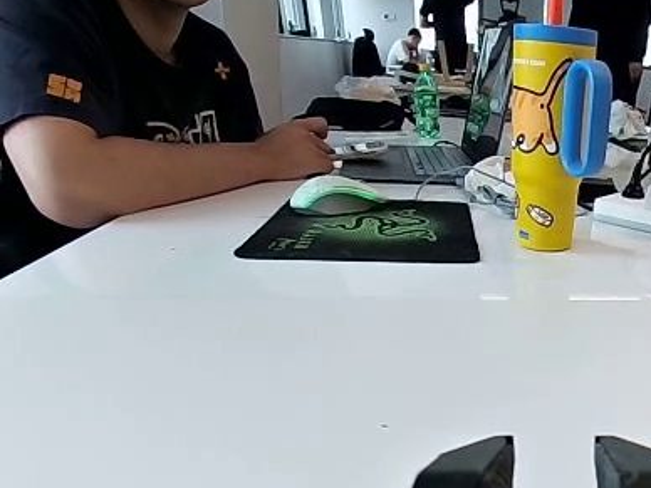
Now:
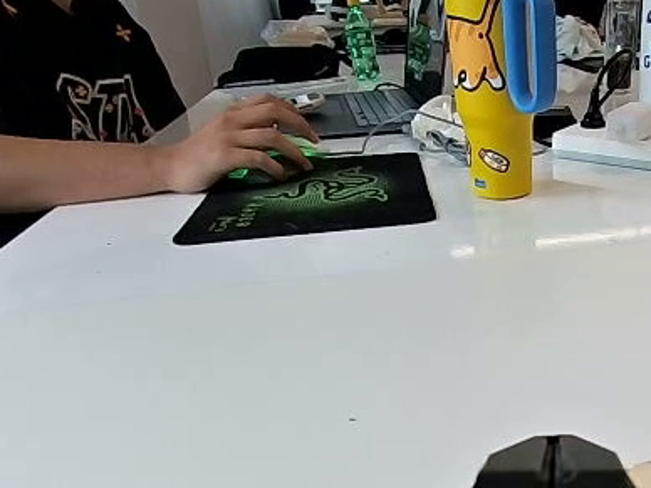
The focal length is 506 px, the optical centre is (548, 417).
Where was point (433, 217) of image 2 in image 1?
[478, 259]
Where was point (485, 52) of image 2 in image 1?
[544, 121]
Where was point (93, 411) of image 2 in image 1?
[143, 391]
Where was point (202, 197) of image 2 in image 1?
[265, 219]
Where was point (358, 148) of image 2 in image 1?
[412, 193]
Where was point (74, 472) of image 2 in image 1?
[119, 443]
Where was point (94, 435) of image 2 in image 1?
[142, 412]
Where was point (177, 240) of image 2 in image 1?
[237, 253]
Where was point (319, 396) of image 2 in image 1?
[358, 402]
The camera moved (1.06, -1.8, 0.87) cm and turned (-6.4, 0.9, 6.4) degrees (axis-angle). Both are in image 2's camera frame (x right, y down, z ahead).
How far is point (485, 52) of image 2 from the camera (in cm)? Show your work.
Match in image 1: (544, 121)
Lens distortion: small
Without the rotation = (544, 121) rotated by (6.4, -0.9, -6.4) degrees = (497, 42)
Parallax in x = 497 - 485 = 12 px
Pixels from centre = 497 - 548 = -51 px
Depth = (focal length × move right - pixels from centre × move ahead) / parallax = (506 × 1.06 - (-51) × 0.87) / 12 = (536.36 - (-44.37)) / 12 = 580.73 / 12 = 48.4 cm
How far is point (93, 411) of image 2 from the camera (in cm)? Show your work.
Match in image 1: (143, 391)
Lens distortion: small
Without the rotation = (143, 391) rotated by (6.4, -0.9, -6.4) degrees = (123, 380)
Parallax in y = 380 - 411 = -31 px
Pixels from centre = 380 - 417 = -37 px
Depth = (focal length × move down - pixels from centre × move ahead) / parallax = (506 × (-1.8) - (-37) × 0.87) / (-31) = (-910.8 - (-32.19)) / (-31) = -878.61 / (-31) = 28.3 cm
